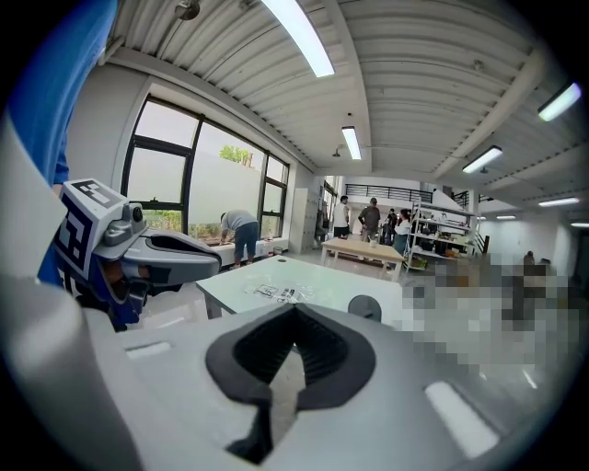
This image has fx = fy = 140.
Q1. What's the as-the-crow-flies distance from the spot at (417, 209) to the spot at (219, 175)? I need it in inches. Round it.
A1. Roughly 193 inches.

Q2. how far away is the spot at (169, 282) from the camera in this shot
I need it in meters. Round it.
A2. Roughly 0.11 meters.

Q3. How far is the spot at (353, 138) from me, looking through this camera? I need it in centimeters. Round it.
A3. Roughly 201 centimeters.

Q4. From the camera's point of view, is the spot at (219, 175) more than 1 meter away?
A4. Yes.

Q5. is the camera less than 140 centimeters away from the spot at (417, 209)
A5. No.

